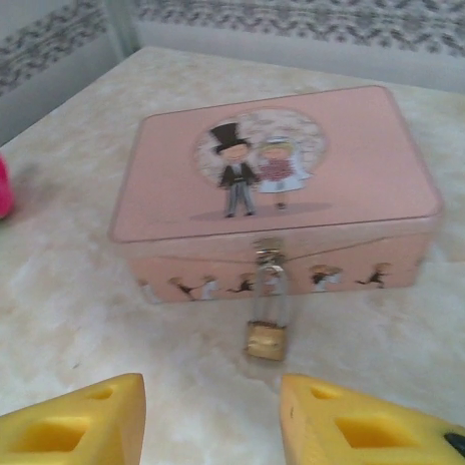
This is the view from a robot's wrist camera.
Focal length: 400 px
tool tip to the small brass padlock at (267, 341): 0.211 m
the pink tin at (276, 170) offset left or right of the fingertips: Right: 0.053 m
the pink tin at (276, 170) forward offset from the fingertips along the gripper's pointing direction: 0.244 m
